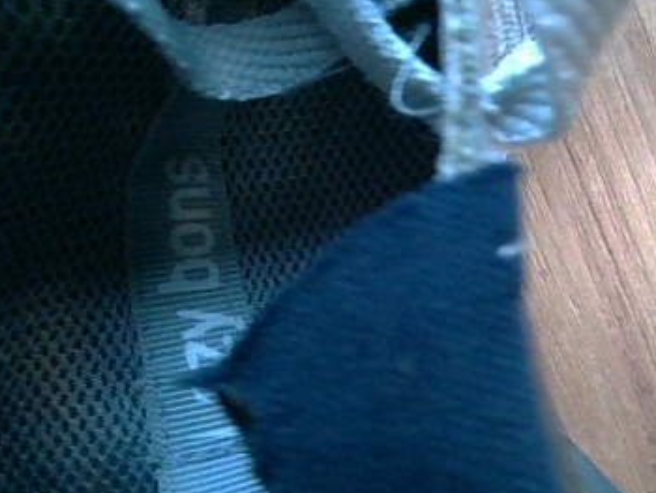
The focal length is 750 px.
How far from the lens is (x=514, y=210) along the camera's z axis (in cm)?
6.2

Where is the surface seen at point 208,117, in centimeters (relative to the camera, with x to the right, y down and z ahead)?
(-1.9, -2.1, 12.5)

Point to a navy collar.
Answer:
[422,467]

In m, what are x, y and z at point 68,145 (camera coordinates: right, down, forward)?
(-0.039, -0.015, 0.120)

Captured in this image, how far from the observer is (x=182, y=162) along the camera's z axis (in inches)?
4.97

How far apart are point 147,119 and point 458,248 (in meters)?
0.08

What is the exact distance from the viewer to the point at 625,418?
0.469ft

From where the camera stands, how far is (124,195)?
4.97 inches

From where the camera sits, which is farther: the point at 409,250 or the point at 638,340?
the point at 638,340

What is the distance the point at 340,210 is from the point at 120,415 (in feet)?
0.16

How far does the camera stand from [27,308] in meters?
0.12

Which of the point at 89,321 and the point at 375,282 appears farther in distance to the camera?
the point at 89,321

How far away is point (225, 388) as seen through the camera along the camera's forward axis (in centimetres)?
6.2

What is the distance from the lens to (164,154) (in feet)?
0.41

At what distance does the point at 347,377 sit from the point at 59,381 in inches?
3.03

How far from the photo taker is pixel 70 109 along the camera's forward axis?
4.63 inches
